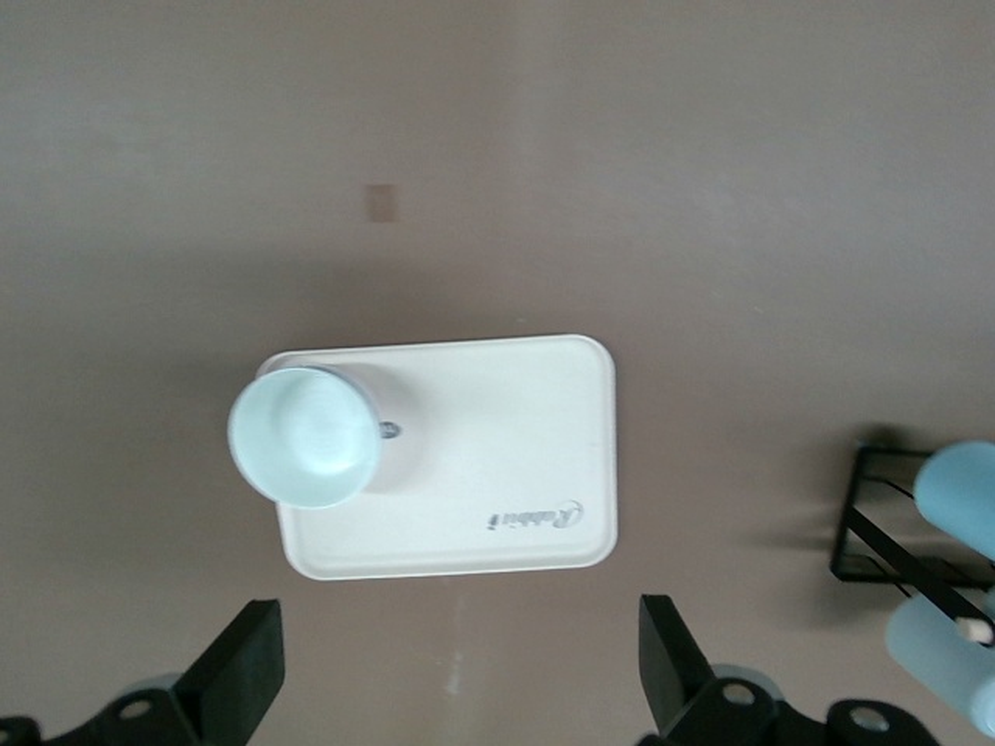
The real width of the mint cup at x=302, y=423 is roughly 12 cm.
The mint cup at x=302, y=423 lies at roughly 52 cm from the camera.
